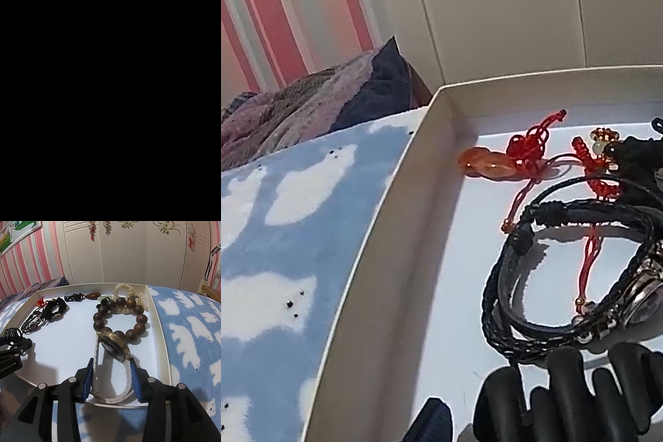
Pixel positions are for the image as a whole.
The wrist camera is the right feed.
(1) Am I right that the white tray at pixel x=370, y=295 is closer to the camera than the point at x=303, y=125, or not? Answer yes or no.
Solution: Yes
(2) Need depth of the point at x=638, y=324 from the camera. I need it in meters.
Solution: 0.133 meters
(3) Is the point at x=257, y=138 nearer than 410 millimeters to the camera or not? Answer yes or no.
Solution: No
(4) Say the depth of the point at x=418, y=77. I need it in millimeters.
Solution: 1000 millimeters
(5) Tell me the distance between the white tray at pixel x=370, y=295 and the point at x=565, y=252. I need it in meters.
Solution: 0.075 meters
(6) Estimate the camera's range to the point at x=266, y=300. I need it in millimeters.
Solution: 201 millimeters
